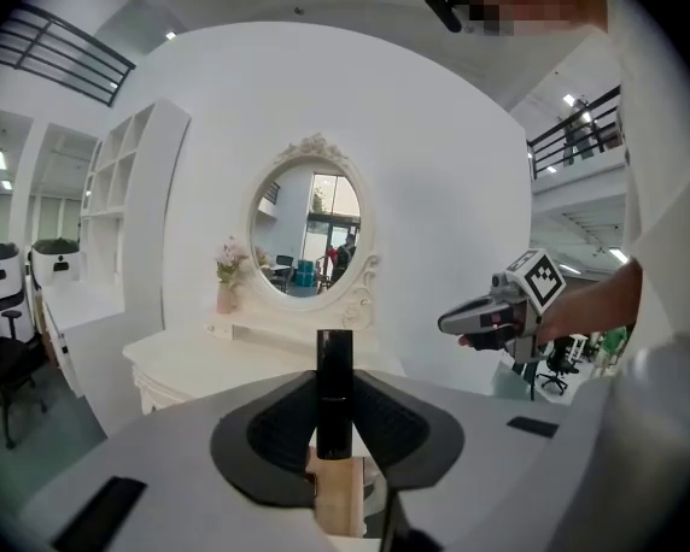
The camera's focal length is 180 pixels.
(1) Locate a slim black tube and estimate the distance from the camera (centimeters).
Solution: [333, 388], 8.0 centimeters
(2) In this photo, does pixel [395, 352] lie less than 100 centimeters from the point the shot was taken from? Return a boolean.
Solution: true
